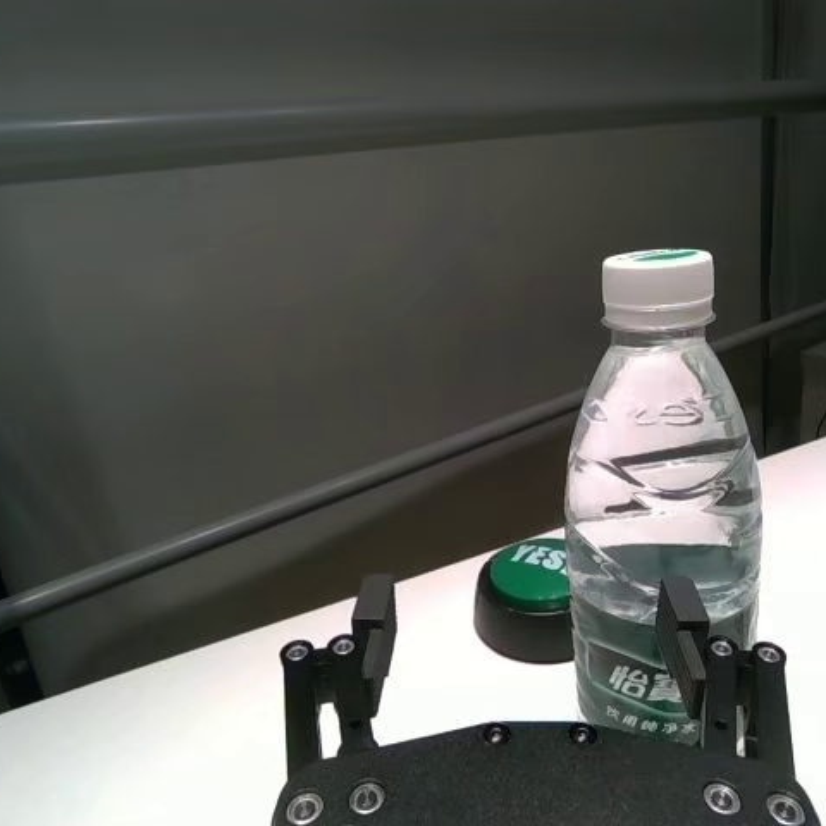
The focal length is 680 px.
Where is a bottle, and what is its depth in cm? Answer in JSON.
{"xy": [665, 499], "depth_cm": 19.5}
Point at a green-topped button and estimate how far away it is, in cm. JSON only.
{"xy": [530, 594], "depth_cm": 36.9}
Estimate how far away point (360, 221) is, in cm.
85.0
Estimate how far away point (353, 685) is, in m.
0.143
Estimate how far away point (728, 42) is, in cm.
113.3
